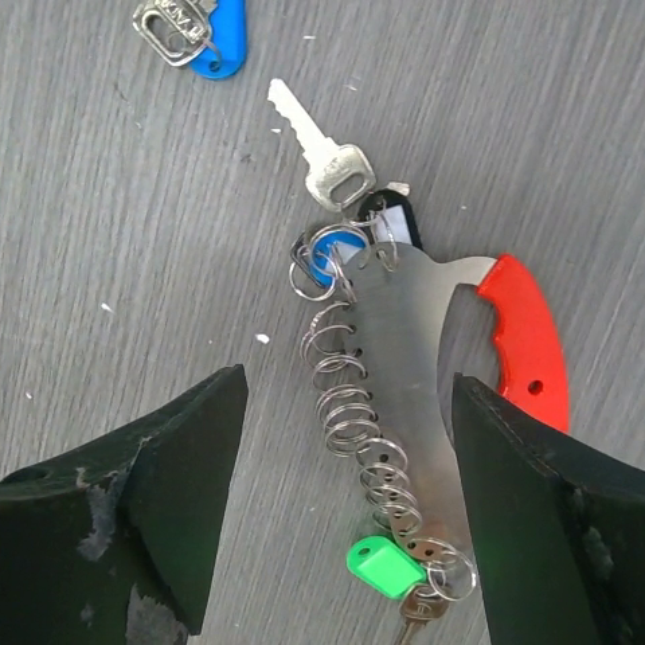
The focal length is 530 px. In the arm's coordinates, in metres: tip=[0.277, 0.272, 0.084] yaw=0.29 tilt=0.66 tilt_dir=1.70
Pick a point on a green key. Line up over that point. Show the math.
Green key: at (378, 561)
Spot straight below the gripper: (327, 330)
Offset right in the image ≈ 0.022 m
Offset up in the image ≈ -0.105 m
Image right, in the arm's axes = (cos(yaw), sin(yaw)) = (cos(0.29), sin(0.29)) = (0.958, 0.286)
Image up, in the arm's axes = (-sin(yaw), cos(yaw)) = (-0.286, 0.958)
Move = offset right × image right + offset up × image up = 0.022 × (0.958, 0.286) + (-0.105) × (-0.286, 0.958) = (0.051, -0.094) m
Target = tip + move = (0.277, 0.272) + (0.051, -0.094) = (0.328, 0.178) m
Length of the move = √(0.051² + (-0.094)²) = 0.107 m
Lined up before moving (within 0.02 m)? 0.107 ≥ 0.02, so no
